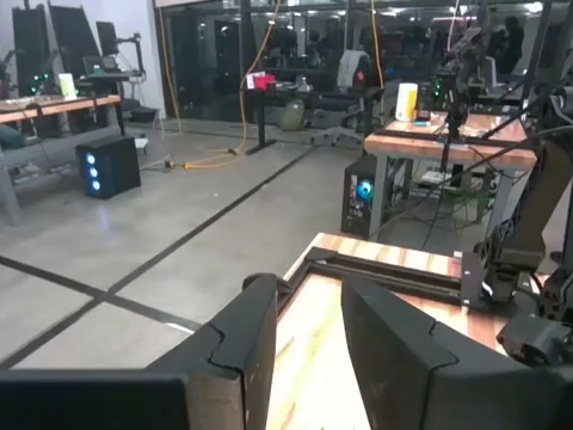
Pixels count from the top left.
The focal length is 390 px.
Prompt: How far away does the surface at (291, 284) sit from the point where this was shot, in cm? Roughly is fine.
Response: 77 cm

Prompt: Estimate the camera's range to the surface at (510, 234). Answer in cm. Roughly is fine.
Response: 63 cm

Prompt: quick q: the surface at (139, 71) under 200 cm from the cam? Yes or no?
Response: No

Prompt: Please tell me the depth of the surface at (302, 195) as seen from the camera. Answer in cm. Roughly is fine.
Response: 352 cm

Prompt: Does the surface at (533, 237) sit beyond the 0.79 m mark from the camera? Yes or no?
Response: No

